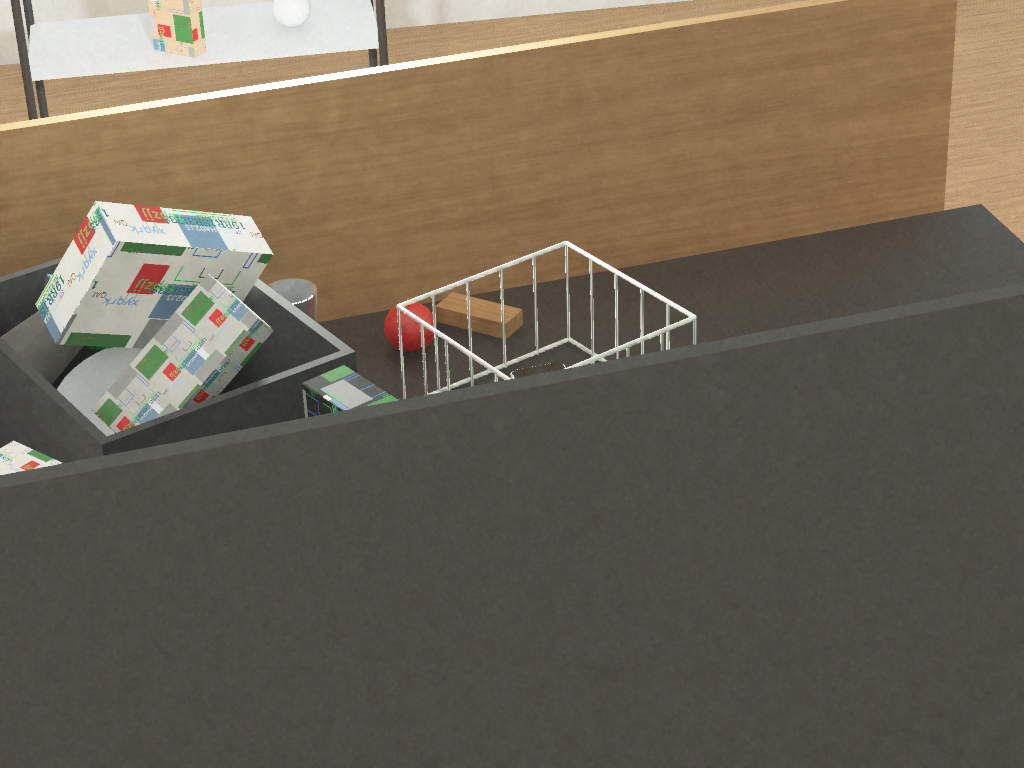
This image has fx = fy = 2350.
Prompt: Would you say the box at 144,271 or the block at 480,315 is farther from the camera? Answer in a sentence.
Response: Of the box at 144,271 and the block at 480,315, the one with the larger depth is the block.

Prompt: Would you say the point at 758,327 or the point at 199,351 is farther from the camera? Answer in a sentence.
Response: Of the point at 758,327 and the point at 199,351, the one with the larger depth is the point at 758,327.

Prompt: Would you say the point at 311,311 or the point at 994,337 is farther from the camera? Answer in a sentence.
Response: Of the point at 311,311 and the point at 994,337, the one with the larger depth is the point at 311,311.

